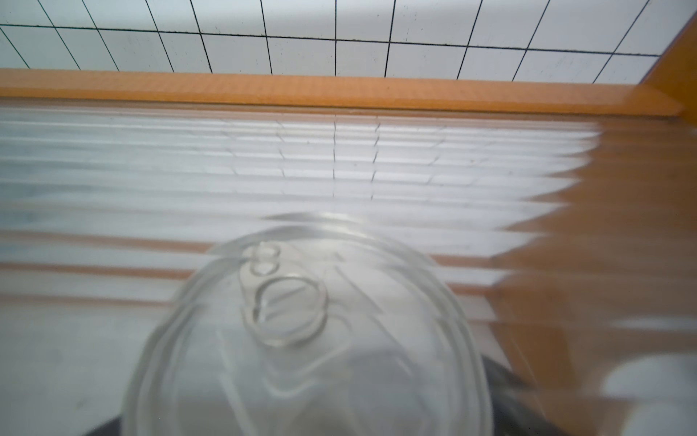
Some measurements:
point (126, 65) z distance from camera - 13.7 inches.
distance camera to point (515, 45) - 12.8 inches.
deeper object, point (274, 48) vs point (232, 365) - Point (274, 48).
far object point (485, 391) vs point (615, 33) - Point (615, 33).
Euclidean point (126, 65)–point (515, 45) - 21.2 inches.
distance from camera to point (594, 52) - 12.9 inches.
